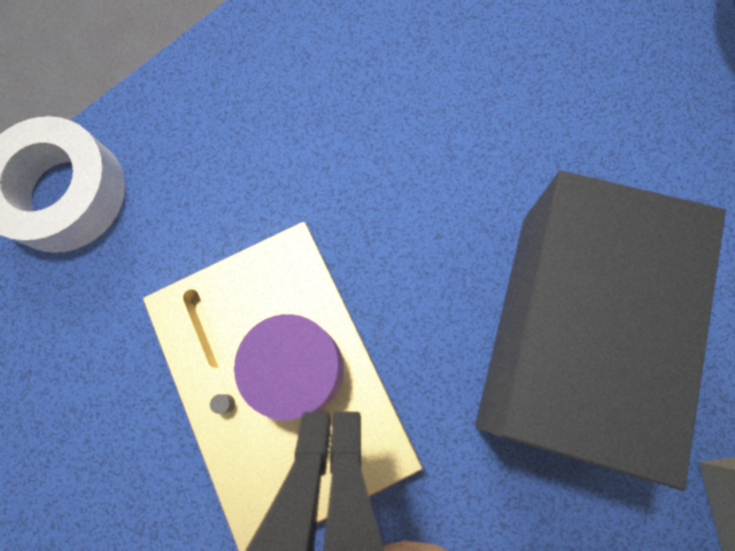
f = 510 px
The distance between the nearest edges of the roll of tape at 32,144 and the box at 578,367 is 17.6 cm.
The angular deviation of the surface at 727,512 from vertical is 0 deg.
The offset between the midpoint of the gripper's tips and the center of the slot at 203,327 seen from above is 6.8 cm.
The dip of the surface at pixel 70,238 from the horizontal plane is 90 deg.
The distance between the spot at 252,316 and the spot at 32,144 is 12.5 cm.
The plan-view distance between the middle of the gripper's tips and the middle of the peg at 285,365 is 2.7 cm.
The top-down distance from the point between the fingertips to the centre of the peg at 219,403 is 4.8 cm.
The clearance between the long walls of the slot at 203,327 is 0.7 cm.
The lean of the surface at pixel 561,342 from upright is 90 deg.
